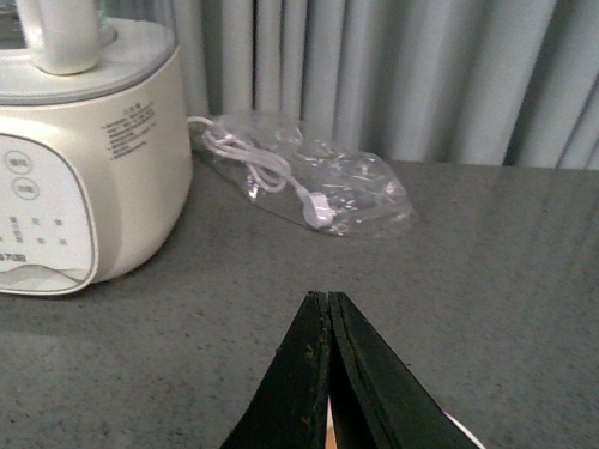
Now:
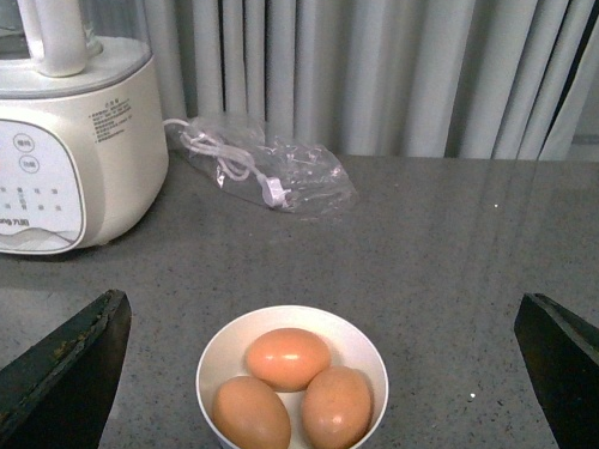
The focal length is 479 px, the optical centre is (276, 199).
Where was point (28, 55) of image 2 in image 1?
[23, 45]
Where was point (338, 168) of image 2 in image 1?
[393, 183]
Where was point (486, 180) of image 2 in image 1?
[559, 195]
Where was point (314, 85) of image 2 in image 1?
[361, 80]
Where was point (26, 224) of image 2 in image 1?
[23, 260]
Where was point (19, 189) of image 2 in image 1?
[13, 219]
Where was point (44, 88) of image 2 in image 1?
[45, 90]
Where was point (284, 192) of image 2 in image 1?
[333, 212]
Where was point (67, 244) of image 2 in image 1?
[74, 284]
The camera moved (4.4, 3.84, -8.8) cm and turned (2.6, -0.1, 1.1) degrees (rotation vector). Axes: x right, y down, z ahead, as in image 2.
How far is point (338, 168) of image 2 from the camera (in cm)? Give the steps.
Same point in image 1: (393, 183)
Lens distortion: small
Corrected for the turn = (393, 183) rotated by (-2.6, 0.1, -1.1) degrees = (394, 202)
Shift in x = 394 − 338 = 56 px
Pixels from centre = 394 − 276 = 118 px
Depth = (focal length × move right − pixels from centre × move ahead) / shift = (479 × 4.4 − 118 × (-8.8)) / 56 = (2107.6 − (-1038.4)) / 56 = 3146 / 56 = 56.2 cm
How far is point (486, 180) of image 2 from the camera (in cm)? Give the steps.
Same point in image 1: (559, 195)
Lens distortion: small
Corrected for the turn = (559, 195) rotated by (-2.6, 0.1, -1.1) degrees = (560, 211)
Shift in x = 560 − 486 = 74 px
Pixels from centre = 560 − 276 = 284 px
Depth = (focal length × move right − pixels from centre × move ahead) / shift = (479 × 4.4 − 284 × (-8.8)) / 74 = (2107.6 − (-2499.2)) / 74 = 4606.8 / 74 = 62.3 cm
